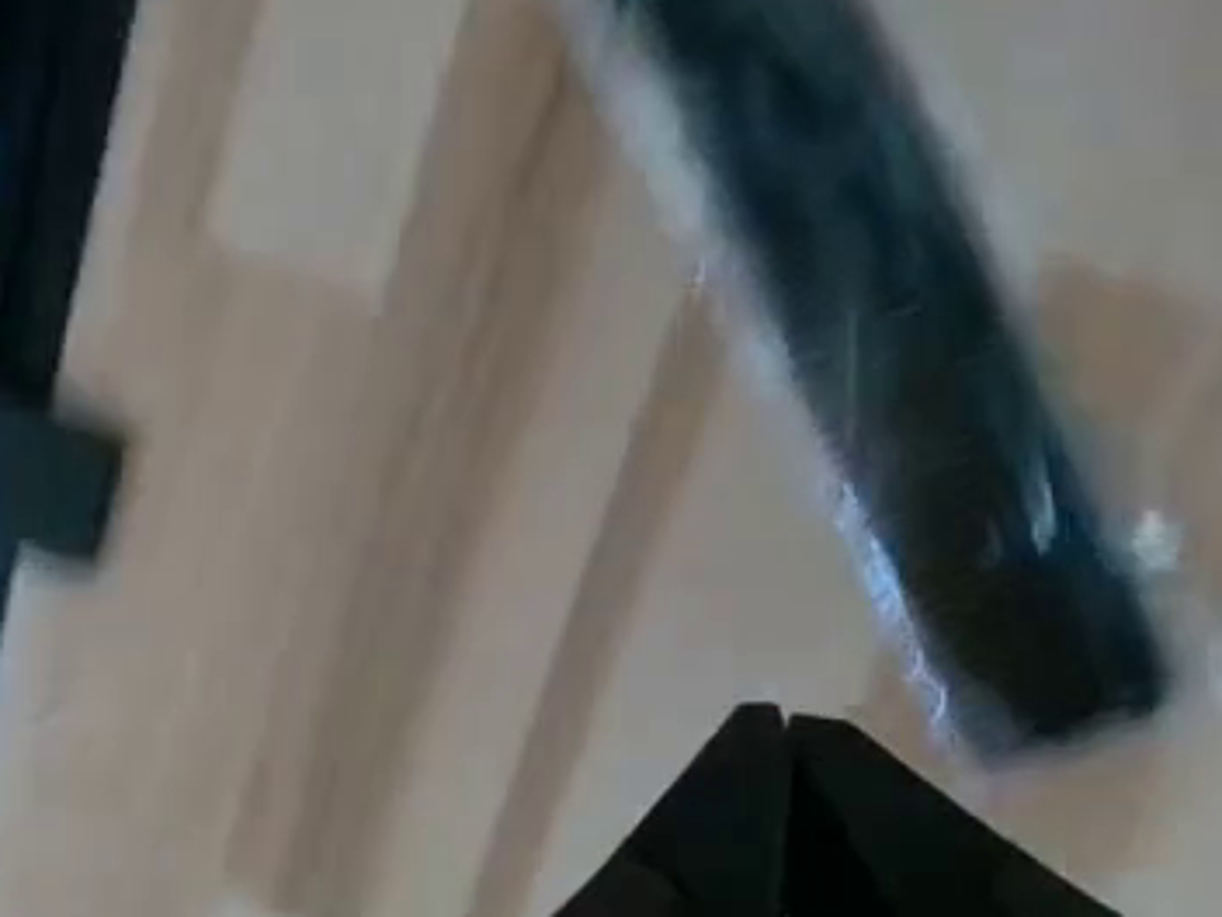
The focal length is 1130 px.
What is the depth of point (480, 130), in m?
0.157
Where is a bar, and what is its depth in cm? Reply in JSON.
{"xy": [904, 415], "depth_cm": 14.6}
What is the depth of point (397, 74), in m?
0.159
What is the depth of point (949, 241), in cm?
14.2
